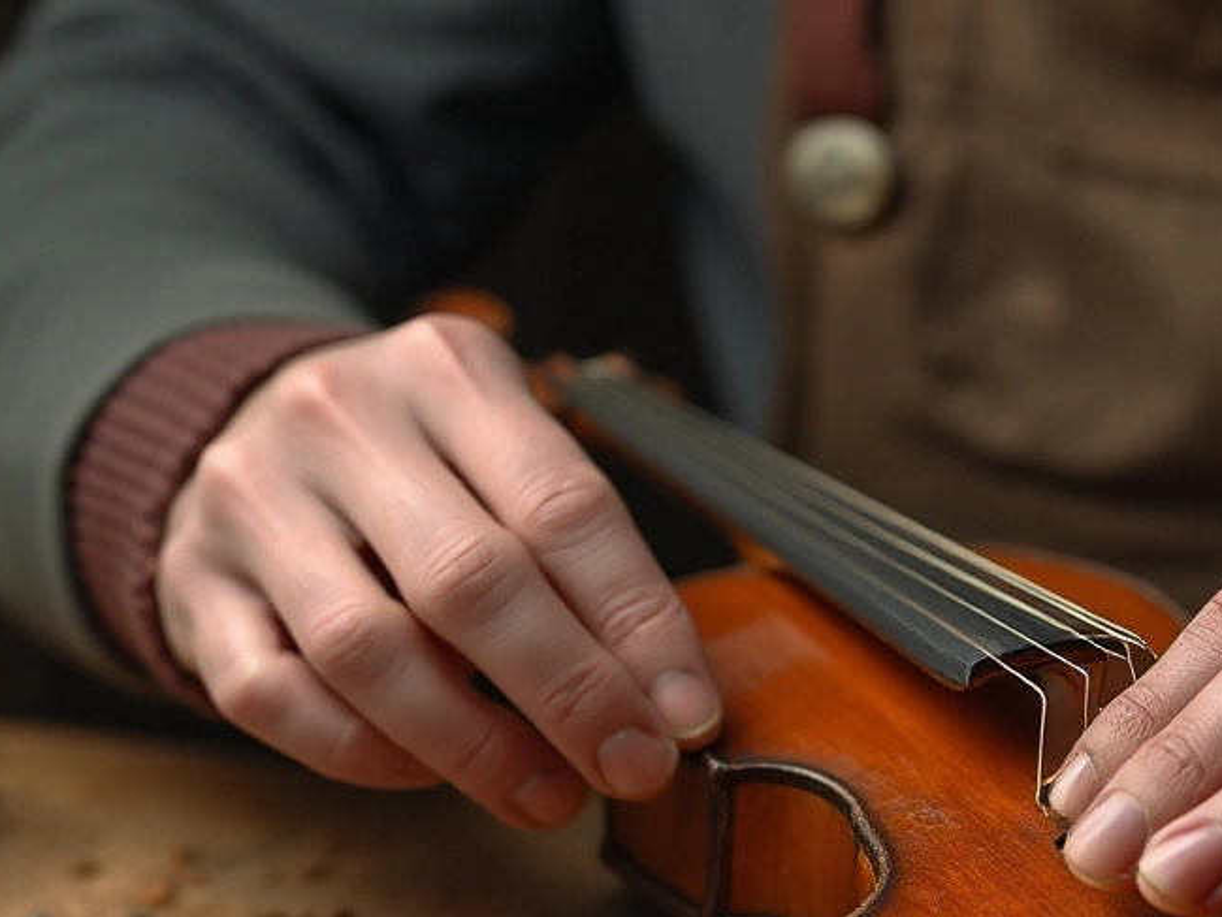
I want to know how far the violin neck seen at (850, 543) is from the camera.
26.4 in
